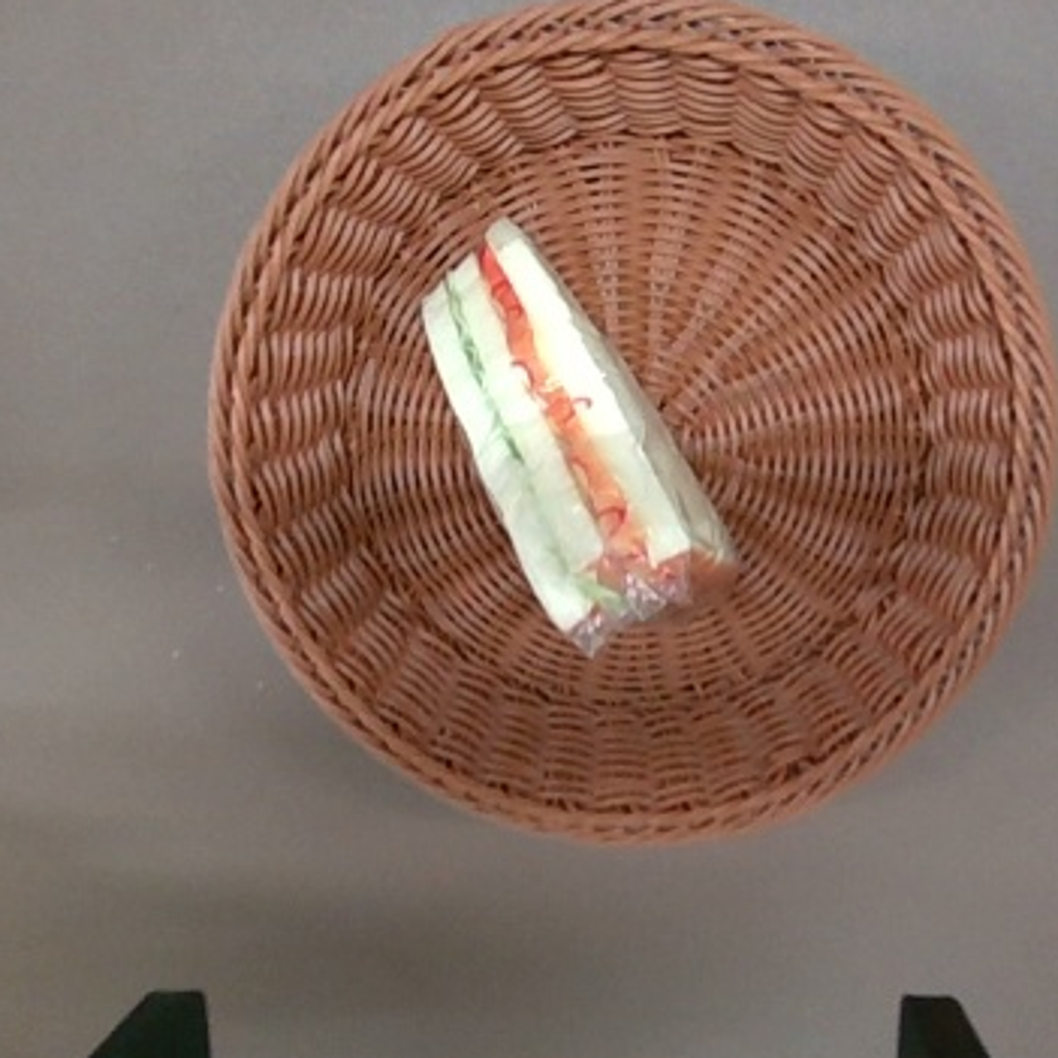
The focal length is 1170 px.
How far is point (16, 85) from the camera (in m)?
0.416
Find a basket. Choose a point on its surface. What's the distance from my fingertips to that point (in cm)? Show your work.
Where the fingertips would meet: pixel (563, 1011), depth: about 16.3 cm
Basket: pixel (884, 655), depth: about 44.8 cm
Ahead = object depth - fingertip depth = 44.8 - 16.3 = 28.5 cm
Right of the fingertips: about 10.2 cm
Down from the fingertips: about -4.5 cm
Straight-line distance = sqrt(ahead^2 + right^2 + down^2) = sqrt(28.5^2 + 10.2^2 + (-4.5)^2) = 30.6 cm
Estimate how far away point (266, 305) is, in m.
0.387
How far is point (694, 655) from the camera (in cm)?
47.2
